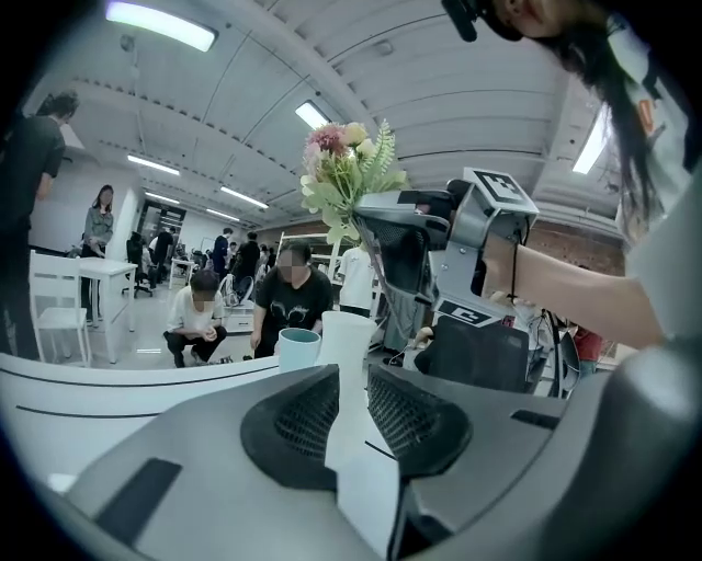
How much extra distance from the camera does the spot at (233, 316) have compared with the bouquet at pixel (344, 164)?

1686 millimetres.

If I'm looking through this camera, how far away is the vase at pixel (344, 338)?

154 millimetres.

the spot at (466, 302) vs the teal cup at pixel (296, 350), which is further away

The teal cup at pixel (296, 350).

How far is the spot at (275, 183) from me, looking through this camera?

3201 millimetres.

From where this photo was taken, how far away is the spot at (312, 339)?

329 millimetres.

